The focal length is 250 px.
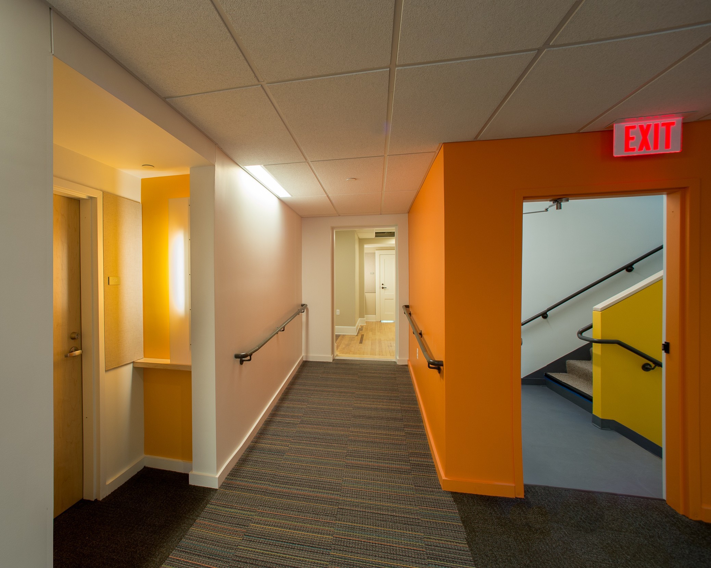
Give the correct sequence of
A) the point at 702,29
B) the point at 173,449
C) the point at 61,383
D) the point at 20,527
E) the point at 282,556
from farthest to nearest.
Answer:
the point at 173,449 → the point at 61,383 → the point at 282,556 → the point at 702,29 → the point at 20,527

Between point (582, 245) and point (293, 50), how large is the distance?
173 inches

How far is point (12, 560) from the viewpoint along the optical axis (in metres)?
0.80

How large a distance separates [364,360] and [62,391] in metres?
3.67

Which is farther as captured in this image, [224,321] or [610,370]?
[610,370]

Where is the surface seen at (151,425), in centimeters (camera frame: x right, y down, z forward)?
(-182, 127, 225)

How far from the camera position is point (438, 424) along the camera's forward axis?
2.09 metres

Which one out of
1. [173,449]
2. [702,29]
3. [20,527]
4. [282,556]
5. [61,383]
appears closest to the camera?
[20,527]

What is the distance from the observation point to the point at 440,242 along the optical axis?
2008 mm

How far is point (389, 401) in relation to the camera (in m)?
3.16

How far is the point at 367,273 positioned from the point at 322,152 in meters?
6.66

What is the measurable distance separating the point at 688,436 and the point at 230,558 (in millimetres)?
2976

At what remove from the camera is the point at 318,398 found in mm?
3232

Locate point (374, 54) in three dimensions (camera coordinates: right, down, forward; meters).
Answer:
(0.08, -1.00, 1.09)

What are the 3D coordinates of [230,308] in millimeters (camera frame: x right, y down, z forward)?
(-1051, 205, 2123)

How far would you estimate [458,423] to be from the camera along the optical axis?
186 centimetres

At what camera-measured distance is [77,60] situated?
994mm

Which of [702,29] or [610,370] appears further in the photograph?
[610,370]

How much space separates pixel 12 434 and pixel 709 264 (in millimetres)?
3561

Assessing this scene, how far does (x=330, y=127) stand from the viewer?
1.65 meters

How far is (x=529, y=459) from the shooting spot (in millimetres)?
2215

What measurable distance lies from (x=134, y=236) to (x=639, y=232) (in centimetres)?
600

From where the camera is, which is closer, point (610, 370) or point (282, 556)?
point (282, 556)
